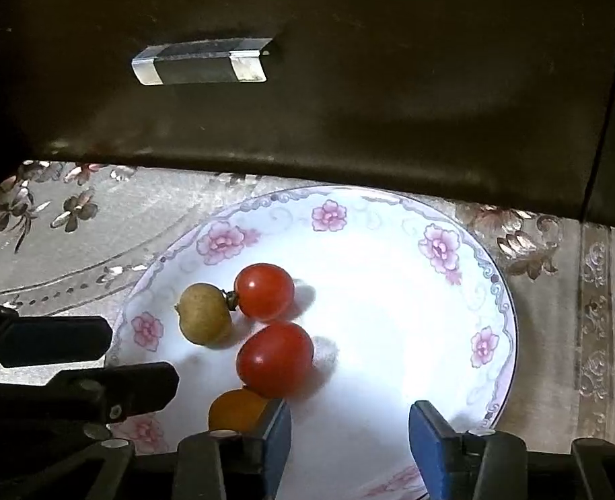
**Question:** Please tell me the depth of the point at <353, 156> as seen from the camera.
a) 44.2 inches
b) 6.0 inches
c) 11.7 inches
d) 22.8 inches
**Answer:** c) 11.7 inches

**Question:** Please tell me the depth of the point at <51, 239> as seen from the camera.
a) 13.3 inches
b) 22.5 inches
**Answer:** a) 13.3 inches

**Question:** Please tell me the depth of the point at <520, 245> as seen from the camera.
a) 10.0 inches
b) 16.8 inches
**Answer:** a) 10.0 inches

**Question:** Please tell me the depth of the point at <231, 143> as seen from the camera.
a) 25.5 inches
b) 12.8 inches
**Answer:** b) 12.8 inches

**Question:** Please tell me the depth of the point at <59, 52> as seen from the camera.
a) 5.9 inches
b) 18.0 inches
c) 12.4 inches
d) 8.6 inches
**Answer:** c) 12.4 inches

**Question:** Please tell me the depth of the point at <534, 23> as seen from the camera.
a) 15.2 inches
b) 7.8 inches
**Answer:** b) 7.8 inches

